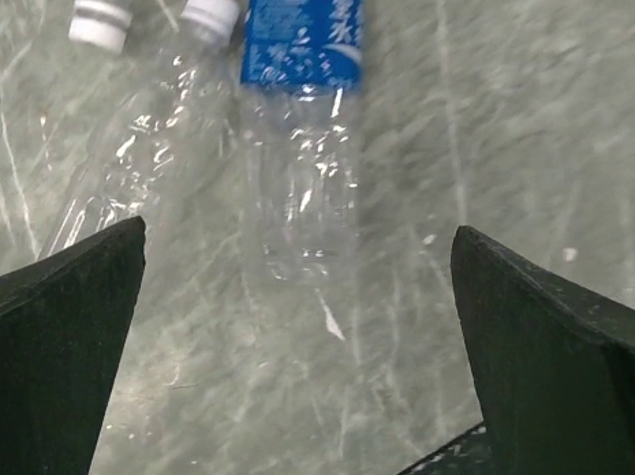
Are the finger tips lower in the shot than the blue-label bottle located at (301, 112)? yes
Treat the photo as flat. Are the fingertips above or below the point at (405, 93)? below
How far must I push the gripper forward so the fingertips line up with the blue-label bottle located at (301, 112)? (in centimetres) 17.4
